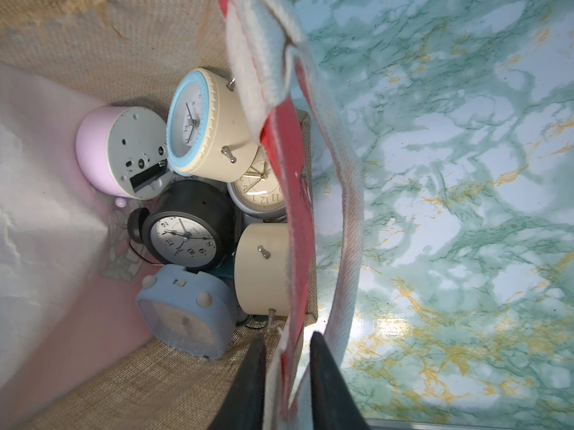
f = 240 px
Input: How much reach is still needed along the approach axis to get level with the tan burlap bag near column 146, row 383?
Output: 6.3 centimetres
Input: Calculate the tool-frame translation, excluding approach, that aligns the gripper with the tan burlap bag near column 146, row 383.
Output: left by 11.6 centimetres / down by 13.4 centimetres
